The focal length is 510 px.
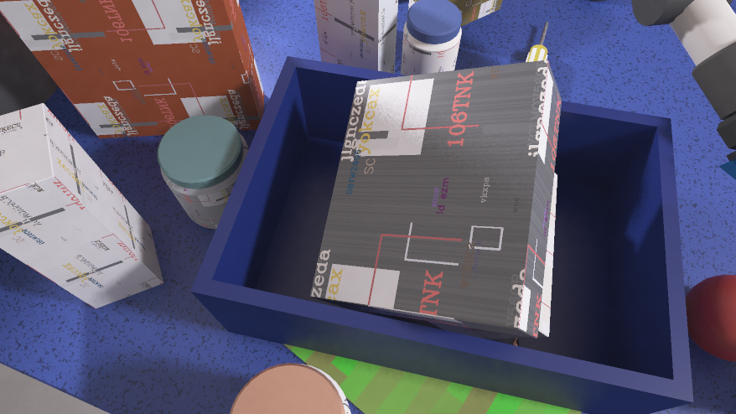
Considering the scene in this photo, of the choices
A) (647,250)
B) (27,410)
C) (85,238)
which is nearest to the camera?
(85,238)

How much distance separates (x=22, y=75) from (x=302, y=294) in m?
0.43

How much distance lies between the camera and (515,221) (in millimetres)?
354

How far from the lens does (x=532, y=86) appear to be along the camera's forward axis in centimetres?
38.1

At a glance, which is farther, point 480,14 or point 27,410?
point 27,410

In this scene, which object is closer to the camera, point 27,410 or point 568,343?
point 568,343

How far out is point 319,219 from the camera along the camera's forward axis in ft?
1.84

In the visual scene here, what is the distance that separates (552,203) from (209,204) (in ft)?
1.11

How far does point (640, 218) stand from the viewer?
0.47 m

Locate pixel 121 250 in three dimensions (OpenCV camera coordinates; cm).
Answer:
(-21.9, 3.9, 45.2)

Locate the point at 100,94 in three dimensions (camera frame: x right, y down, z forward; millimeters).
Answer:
(-293, -123, 554)

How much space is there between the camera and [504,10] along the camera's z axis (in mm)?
726

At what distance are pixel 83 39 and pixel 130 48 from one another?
41 millimetres

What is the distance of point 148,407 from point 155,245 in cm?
16.7

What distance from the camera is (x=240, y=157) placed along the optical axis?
0.50m

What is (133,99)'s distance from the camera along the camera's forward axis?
0.56 meters

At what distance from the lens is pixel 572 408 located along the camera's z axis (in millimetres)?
461
